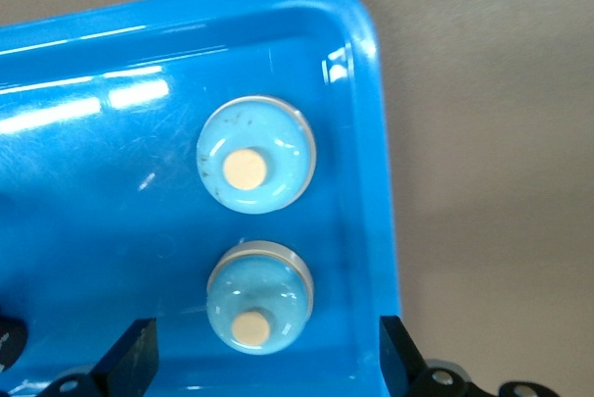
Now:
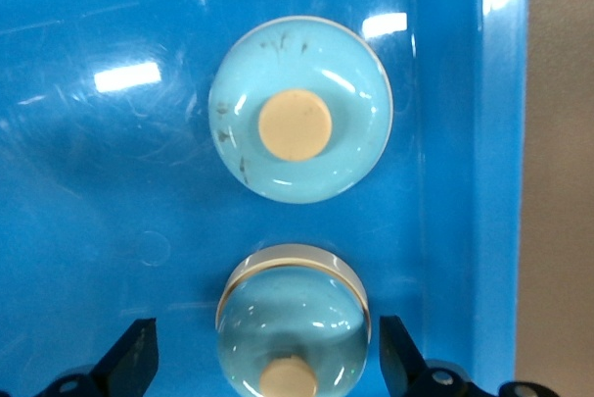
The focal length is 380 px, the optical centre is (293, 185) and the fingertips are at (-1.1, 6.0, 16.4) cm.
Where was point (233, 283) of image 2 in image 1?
[217, 267]
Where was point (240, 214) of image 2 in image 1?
[221, 221]
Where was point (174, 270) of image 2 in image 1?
[179, 260]
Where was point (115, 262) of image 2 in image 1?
[138, 257]
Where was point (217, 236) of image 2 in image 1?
[208, 236]
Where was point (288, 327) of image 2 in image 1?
[252, 294]
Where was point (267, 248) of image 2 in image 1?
[239, 243]
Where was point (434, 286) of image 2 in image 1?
[353, 268]
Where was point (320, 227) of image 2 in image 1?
[275, 229]
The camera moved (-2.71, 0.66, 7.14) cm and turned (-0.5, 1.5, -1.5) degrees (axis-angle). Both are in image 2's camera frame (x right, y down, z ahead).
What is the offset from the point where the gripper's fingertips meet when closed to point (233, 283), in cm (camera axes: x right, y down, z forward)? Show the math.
Same point in image 1: (217, 267)
Lens distortion: small
Corrected for the turn = (217, 267) rotated by (0.5, -1.5, 1.5) degrees = (205, 262)
Parallax in x = 205 - 233 = -28 px
Pixels from centre = 205 - 293 = -88 px
Depth = (focal length * move right - pixels from centre * move ahead) / parallax = (380 * (-2.71) - (-88) * 7.14) / (-28) = (-1029.8 - (-628.32)) / (-28) = -401.48 / (-28) = 14.3 cm
Right of the camera = (x - centre x) * depth / focal length = (233 - 293) * 14.3 / 380 = -2.3 cm
Down from the camera = (y - centre y) * depth / focal length = (283 - 185) * 14.3 / 380 = 3.7 cm
Offset = (right, down, depth) - fingertips = (-2.3, 3.7, 14.3) - (-1.1, 6.0, 16.4) = (-1.2, -2.3, -2.1) cm
Would closing now pinch that exact spot? no
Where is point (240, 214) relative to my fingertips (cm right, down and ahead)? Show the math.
Same point in image 1: (221, 221)
Lens distortion: small
Corrected for the turn = (221, 221) rotated by (0.5, -1.5, 1.5) degrees = (210, 216)
Parallax in x = 210 - 240 = -30 px
Pixels from centre = 210 - 293 = -83 px
Depth = (focal length * move right - pixels from centre * move ahead) / parallax = (380 * (-2.71) - (-83) * 7.14) / (-30) = (-1029.8 - (-592.62)) / (-30) = -437.18 / (-30) = 14.6 cm
Right of the camera = (x - centre x) * depth / focal length = (240 - 293) * 14.6 / 380 = -2.0 cm
Down from the camera = (y - centre y) * depth / focal length = (214 - 185) * 14.6 / 380 = 1.1 cm
Offset = (right, down, depth) - fingertips = (-2.0, 1.1, 14.6) - (-1.1, 6.0, 16.4) = (-0.9, -4.9, -1.8) cm
Would closing now pinch that exact spot? no
